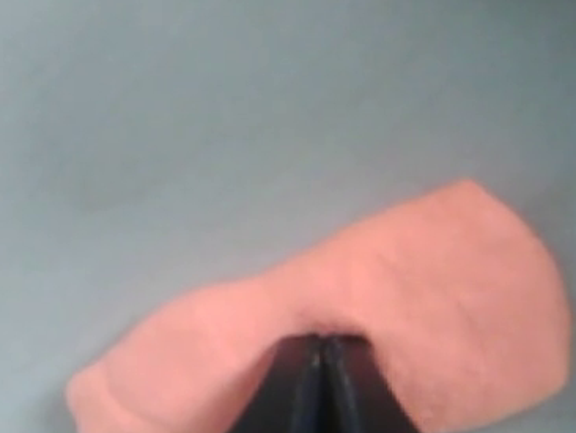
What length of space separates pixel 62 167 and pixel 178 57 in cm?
2.6

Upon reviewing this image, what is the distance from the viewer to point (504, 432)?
12.2 cm

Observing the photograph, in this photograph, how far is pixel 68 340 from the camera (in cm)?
12.9

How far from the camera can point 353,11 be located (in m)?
0.117

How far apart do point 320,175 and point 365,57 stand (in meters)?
0.019

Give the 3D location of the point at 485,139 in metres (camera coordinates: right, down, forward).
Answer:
(0.030, -0.012, 0.117)

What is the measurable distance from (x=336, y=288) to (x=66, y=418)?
0.166ft

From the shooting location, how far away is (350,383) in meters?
0.100

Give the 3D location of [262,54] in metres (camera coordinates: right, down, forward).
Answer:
(-0.004, -0.025, 0.119)

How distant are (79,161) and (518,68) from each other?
70 mm

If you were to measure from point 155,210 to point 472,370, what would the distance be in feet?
0.180

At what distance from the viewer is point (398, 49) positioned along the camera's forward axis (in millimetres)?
117

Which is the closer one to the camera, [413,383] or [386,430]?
[386,430]

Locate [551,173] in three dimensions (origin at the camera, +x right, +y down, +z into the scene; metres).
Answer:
(0.040, -0.006, 0.117)

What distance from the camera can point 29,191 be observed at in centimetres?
12.6

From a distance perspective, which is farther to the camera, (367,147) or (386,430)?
(367,147)

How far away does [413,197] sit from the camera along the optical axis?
11.9 centimetres

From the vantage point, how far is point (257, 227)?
123 millimetres

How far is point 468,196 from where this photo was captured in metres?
0.115

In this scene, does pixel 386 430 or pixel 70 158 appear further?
pixel 70 158
